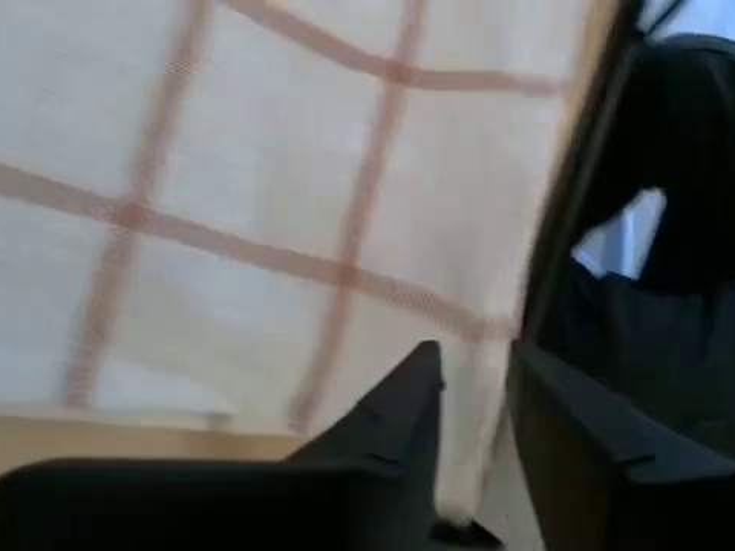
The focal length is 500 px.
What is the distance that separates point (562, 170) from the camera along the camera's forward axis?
0.200m

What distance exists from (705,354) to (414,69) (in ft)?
1.529

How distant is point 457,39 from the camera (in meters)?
0.171

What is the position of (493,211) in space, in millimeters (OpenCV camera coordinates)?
(48, -24, 185)

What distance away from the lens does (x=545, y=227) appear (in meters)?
0.198

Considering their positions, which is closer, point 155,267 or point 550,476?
point 550,476

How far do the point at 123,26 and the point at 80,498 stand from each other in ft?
0.411

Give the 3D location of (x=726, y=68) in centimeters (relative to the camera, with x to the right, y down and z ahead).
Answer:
(37.0, -21.5, 47.6)

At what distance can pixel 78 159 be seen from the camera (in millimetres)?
127

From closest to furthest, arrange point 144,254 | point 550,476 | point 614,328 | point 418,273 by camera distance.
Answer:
point 550,476 < point 144,254 < point 418,273 < point 614,328

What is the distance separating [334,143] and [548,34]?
0.341 feet

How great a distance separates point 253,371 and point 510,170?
0.387ft

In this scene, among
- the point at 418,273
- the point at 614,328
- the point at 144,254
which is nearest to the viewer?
the point at 144,254

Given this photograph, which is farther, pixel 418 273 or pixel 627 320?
pixel 627 320

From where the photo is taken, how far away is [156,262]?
13.6 centimetres

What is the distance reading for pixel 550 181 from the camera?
0.646 ft

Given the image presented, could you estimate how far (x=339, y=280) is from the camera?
16.0 cm

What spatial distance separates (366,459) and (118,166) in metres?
0.107

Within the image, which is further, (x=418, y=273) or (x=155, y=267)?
(x=418, y=273)

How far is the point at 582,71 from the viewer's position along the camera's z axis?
0.655ft

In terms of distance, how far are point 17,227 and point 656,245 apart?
1.989ft

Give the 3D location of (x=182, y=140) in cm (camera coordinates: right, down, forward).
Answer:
(-4.9, -3.6, 13.7)

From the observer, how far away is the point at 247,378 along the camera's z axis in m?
0.149
